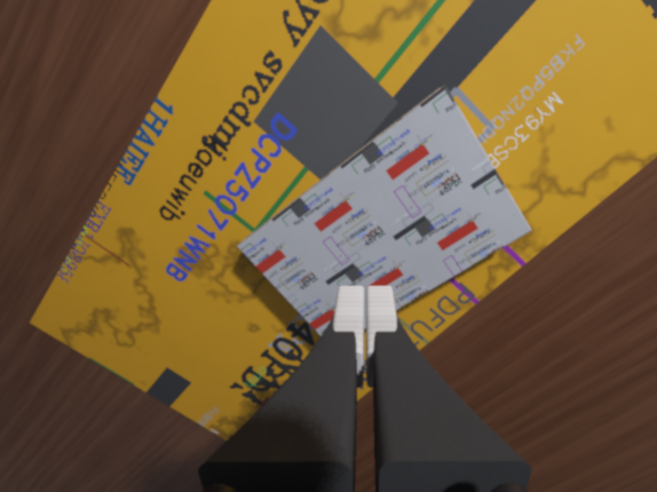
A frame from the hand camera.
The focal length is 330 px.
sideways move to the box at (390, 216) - Right by 0.015 meters.
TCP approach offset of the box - 0.086 meters.
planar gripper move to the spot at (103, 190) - Left by 0.171 meters / up by 0.008 meters.
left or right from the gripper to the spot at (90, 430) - Left.
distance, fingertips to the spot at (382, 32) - 0.146 meters.
